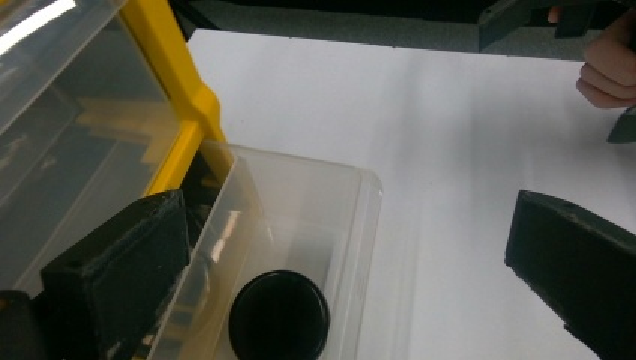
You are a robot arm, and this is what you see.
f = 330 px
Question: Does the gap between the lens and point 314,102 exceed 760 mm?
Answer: no

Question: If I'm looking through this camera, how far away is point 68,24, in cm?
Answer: approx. 9 cm

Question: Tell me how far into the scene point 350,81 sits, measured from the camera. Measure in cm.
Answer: approx. 35 cm

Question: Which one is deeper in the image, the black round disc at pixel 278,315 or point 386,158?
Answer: point 386,158

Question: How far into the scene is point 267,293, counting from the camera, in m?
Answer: approx. 0.20 m

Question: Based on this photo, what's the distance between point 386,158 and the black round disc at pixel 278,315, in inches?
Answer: approx. 7 in

